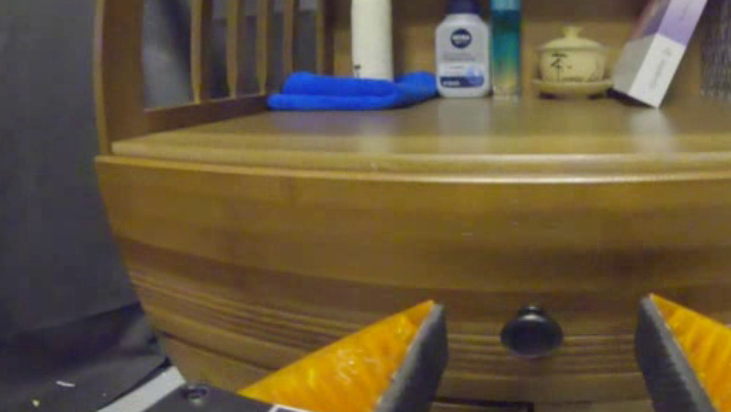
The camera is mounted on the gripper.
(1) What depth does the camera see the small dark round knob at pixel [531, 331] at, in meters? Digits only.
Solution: 0.183
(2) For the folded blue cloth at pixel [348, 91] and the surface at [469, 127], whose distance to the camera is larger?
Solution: folded blue cloth at pixel [348, 91]
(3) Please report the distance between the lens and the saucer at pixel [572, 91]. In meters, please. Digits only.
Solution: 0.393
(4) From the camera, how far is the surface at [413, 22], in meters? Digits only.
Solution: 0.504
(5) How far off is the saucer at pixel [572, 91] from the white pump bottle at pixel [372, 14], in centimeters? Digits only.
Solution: 23.1
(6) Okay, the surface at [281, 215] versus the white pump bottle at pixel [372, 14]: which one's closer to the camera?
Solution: surface at [281, 215]
